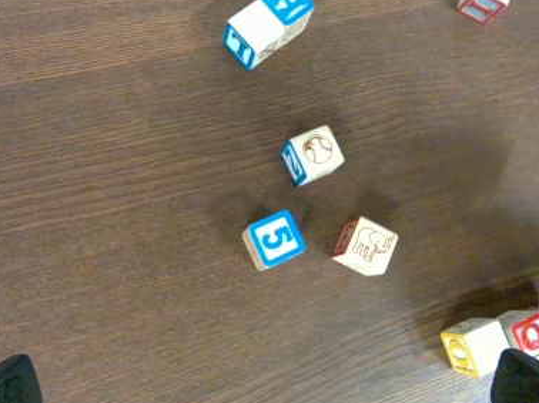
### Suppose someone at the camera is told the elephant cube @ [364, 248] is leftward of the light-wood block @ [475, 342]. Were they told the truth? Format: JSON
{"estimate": "yes"}

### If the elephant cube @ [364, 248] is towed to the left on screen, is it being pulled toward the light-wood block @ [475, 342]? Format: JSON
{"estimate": "no"}

